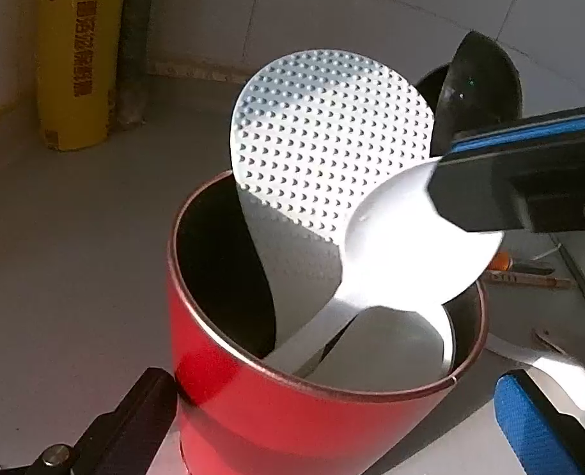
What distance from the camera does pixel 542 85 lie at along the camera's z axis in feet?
1.535

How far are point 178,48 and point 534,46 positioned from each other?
1.597 ft

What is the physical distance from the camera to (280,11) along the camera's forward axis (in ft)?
1.483

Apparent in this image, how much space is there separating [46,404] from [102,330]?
60mm

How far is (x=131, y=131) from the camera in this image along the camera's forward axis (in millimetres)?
393

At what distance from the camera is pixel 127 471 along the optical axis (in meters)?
0.078

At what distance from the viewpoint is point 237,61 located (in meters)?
0.492

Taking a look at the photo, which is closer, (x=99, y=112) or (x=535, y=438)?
(x=535, y=438)

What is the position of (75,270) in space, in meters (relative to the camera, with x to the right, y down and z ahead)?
(-0.153, 0.021, 0.250)

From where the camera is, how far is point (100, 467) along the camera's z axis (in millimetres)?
67

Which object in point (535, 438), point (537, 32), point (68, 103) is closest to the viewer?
point (535, 438)

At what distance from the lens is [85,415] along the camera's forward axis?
180mm

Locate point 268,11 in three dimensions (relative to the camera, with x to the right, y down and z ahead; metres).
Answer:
(-0.038, -0.289, 0.453)

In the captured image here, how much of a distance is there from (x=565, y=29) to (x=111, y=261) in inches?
23.90

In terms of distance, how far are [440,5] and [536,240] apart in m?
0.323

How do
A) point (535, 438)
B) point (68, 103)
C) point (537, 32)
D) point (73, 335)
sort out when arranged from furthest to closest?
1. point (537, 32)
2. point (68, 103)
3. point (73, 335)
4. point (535, 438)

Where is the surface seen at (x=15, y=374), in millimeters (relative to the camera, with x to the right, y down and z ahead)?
(-167, 76, 183)

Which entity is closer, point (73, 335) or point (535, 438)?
point (535, 438)

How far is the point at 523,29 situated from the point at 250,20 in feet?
1.202

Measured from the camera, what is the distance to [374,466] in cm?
19.2

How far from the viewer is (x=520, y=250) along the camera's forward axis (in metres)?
0.391

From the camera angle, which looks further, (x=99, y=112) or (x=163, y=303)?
(x=99, y=112)

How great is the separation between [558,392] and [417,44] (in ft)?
1.445
